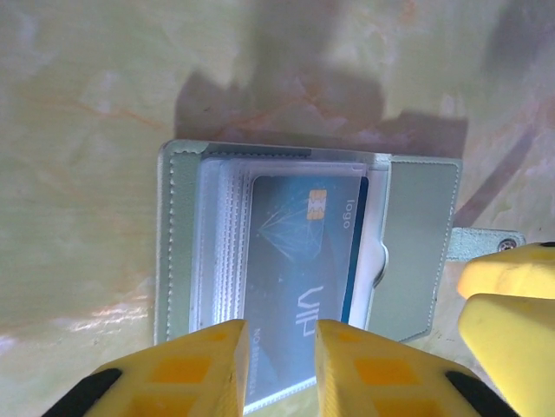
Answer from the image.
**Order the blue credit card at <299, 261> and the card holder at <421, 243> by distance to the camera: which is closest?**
The blue credit card.

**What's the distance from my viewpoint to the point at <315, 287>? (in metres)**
Maybe 0.132 m.

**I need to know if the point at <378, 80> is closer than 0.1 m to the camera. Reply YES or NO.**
NO

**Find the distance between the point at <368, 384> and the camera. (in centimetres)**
6.1 cm.

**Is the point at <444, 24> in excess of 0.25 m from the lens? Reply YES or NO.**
NO

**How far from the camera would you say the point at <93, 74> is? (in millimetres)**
Roughly 90 mm.

